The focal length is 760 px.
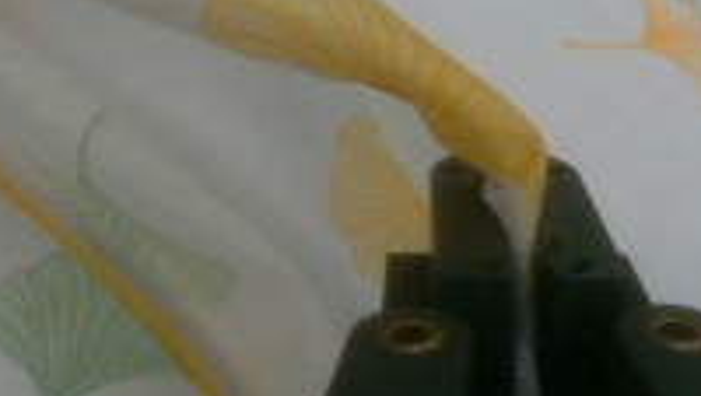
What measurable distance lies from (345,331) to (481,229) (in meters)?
0.091

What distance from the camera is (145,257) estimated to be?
17.3 cm

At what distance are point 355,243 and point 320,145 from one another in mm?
27

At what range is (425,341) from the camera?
0.233ft

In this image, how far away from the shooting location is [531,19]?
9.10 inches

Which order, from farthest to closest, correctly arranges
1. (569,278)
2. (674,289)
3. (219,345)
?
(674,289), (219,345), (569,278)

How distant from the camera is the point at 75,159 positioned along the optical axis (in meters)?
0.180

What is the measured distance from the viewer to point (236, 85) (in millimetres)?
191

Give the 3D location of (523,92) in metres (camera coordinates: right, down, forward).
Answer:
(0.051, -0.031, 0.217)

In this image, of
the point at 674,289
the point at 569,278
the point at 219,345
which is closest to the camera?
the point at 569,278

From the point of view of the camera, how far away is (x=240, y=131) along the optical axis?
187mm

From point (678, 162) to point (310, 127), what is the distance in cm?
11.0

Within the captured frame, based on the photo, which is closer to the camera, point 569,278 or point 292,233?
point 569,278

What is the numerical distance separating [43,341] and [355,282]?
0.066 m

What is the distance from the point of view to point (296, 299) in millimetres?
176

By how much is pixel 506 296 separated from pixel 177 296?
107mm

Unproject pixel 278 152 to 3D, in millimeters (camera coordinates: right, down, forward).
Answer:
(-17, -11, 187)

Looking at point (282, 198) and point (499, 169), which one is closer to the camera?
point (499, 169)

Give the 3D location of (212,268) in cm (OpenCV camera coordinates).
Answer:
(-3.0, 1.5, 17.5)

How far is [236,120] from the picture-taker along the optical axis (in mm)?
187

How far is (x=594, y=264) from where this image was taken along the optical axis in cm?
7.7

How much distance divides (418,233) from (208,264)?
5.0 centimetres
